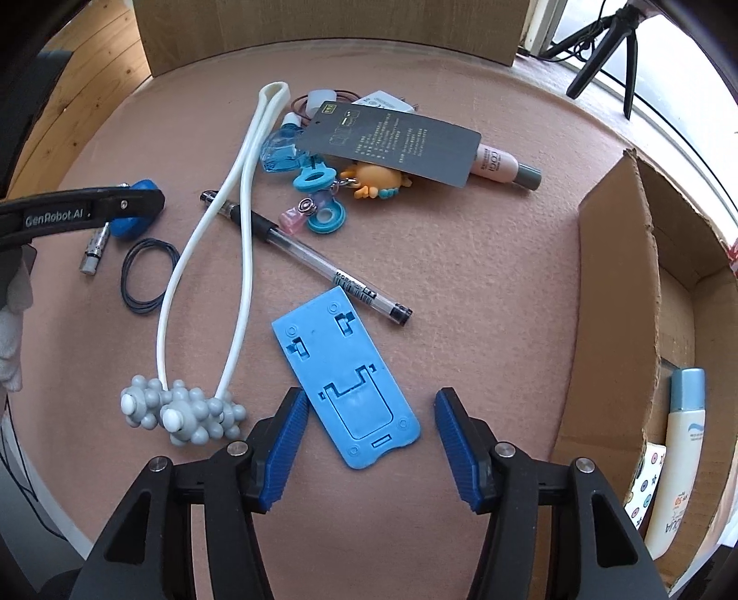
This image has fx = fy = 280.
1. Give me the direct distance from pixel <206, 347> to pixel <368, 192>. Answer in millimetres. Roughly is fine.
115 mm
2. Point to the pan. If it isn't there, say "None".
None
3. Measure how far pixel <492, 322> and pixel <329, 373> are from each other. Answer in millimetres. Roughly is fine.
81 mm
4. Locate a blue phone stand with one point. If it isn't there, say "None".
<346, 383>
